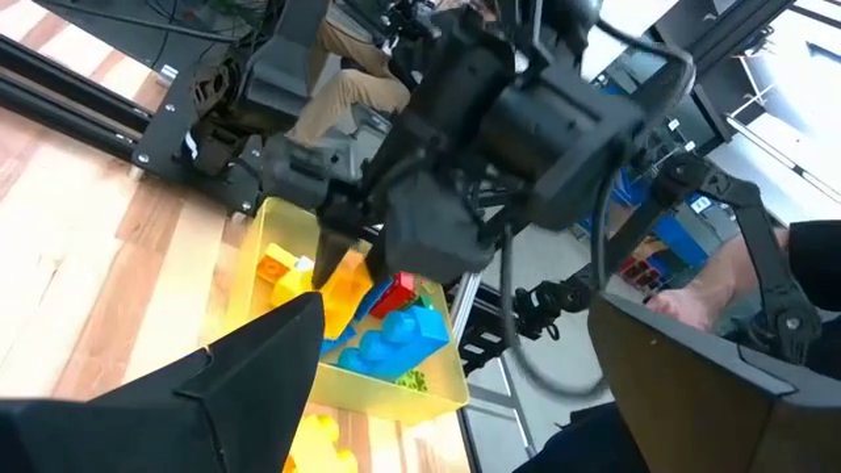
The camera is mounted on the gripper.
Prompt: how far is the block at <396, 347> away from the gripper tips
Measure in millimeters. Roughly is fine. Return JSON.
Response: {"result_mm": 279}

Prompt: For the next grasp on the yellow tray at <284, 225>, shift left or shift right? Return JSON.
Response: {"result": "left"}

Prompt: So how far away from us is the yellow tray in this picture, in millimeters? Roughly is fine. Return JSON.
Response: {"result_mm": 474}

